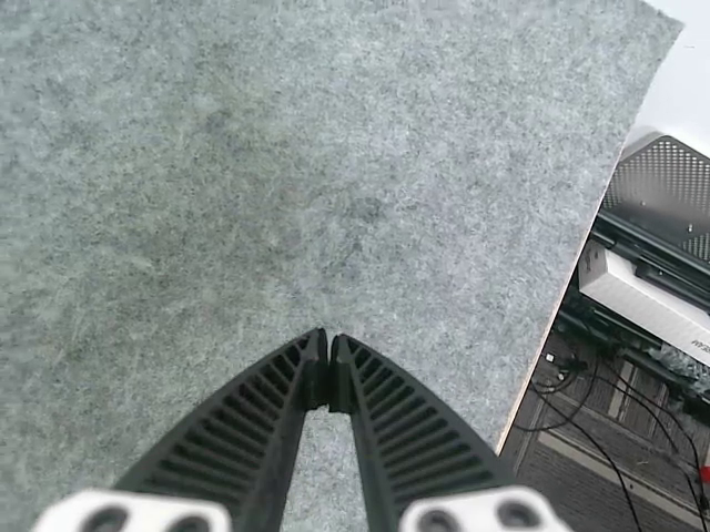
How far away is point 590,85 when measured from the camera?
26.7 centimetres

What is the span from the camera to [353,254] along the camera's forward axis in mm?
223

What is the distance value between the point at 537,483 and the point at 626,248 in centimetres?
50.1

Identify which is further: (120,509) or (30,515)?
(30,515)

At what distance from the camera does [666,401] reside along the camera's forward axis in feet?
3.640

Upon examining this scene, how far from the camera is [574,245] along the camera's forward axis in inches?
9.81

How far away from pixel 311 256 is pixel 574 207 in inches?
5.31

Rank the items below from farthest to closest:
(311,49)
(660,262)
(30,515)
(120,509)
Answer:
(660,262), (311,49), (30,515), (120,509)

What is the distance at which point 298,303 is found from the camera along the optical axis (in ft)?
0.702

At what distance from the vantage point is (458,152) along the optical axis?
24.4cm

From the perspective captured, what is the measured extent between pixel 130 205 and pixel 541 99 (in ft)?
0.670

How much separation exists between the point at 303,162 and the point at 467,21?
0.117 meters

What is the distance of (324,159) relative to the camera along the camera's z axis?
228 millimetres

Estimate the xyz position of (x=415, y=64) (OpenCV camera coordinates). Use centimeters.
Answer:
(3.2, -9.6, 24.7)

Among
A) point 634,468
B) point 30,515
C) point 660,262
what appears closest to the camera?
point 30,515

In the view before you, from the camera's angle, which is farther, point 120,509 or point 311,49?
point 311,49

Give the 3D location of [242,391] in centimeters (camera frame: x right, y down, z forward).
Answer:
(-2.3, 2.8, 10.7)

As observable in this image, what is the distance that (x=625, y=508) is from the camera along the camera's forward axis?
104.6 cm

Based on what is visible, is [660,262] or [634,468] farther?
[634,468]

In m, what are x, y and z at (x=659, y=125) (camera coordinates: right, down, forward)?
(0.410, -0.179, 0.671)

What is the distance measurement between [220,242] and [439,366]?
0.357 ft

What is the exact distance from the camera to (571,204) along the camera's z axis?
252 mm

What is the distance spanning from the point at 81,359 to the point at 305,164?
12.0cm
